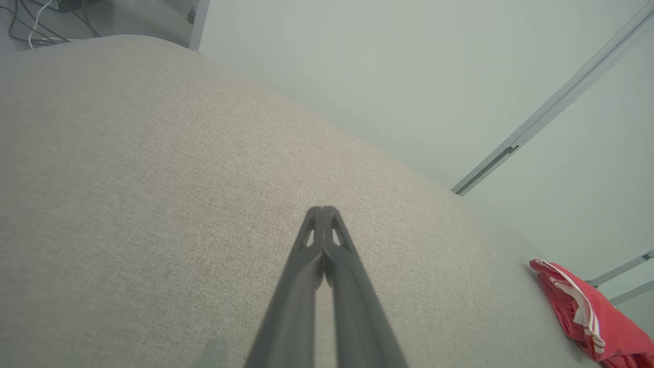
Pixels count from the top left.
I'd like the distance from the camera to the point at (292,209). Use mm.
approximately 257mm
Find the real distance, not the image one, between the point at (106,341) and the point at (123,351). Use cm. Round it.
approximately 1cm
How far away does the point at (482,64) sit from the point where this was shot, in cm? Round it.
approximately 68cm
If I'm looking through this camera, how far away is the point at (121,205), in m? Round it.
approximately 0.18m
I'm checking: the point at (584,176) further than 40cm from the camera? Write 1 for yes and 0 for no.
1
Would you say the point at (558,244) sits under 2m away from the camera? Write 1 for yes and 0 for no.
1
